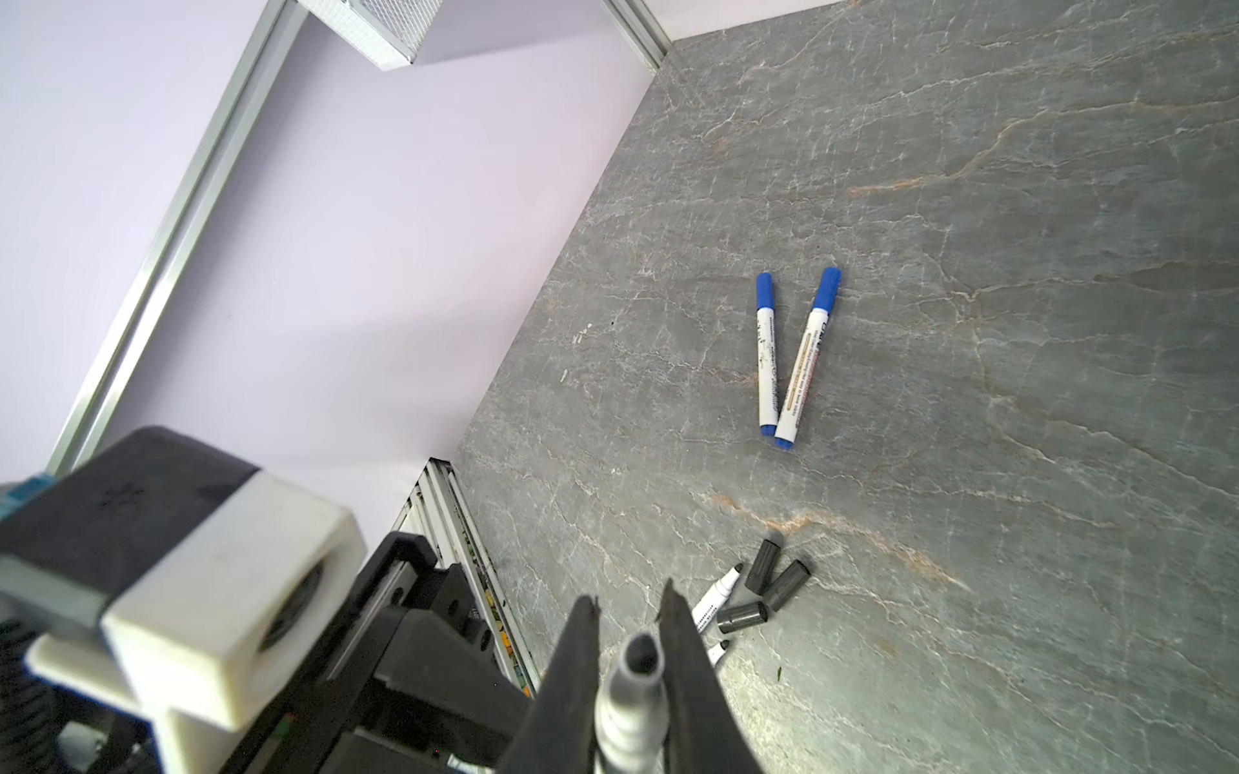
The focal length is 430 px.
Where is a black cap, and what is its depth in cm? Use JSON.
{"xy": [794, 576], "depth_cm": 29.0}
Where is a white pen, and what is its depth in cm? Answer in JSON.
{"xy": [806, 358], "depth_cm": 33.2}
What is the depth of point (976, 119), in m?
0.316
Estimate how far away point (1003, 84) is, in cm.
31.2
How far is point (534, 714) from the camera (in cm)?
6.2
